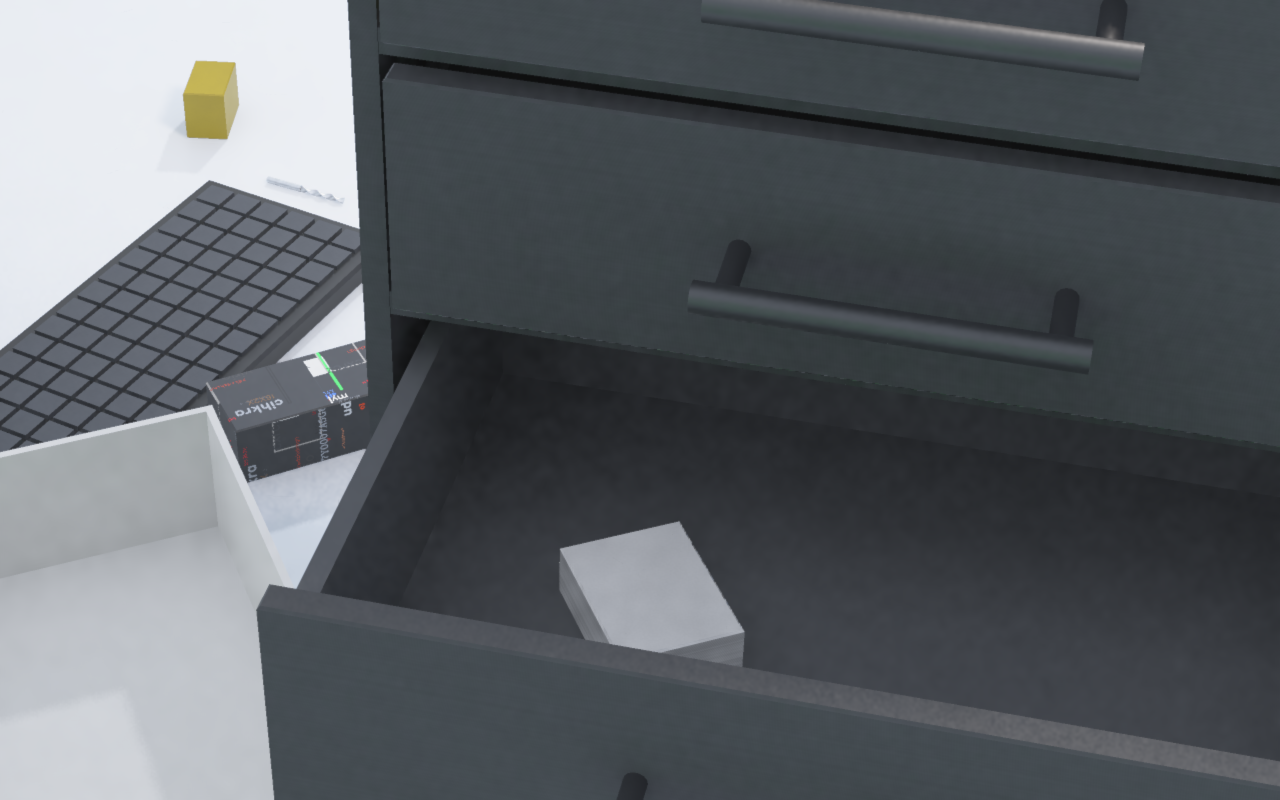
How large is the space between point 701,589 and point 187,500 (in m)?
0.446

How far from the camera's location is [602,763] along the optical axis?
767 millimetres

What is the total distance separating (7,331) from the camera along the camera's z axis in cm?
139.2

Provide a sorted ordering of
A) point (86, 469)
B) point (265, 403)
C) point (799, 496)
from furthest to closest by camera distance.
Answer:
point (265, 403) > point (86, 469) > point (799, 496)

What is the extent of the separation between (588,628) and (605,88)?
229mm

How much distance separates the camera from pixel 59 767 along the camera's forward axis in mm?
1127

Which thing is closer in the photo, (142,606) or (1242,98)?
(1242,98)

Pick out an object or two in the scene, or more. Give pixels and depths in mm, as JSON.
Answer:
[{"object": "keyboard", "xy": [176, 315], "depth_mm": 1380}, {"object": "block", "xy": [211, 99], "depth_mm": 1538}]

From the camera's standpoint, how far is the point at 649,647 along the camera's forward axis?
850mm

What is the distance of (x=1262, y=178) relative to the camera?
0.940 metres

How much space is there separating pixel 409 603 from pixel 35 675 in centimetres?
34.8

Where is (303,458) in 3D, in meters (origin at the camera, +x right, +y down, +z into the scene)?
(-0.177, 0.031, 1.301)

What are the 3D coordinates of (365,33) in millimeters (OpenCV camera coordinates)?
(-90, -120, 810)

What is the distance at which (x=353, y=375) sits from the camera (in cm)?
130.9

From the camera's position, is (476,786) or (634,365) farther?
(634,365)

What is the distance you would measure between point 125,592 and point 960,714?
0.600 meters

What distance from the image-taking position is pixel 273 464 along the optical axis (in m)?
1.294

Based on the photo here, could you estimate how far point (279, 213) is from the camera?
1.462 meters
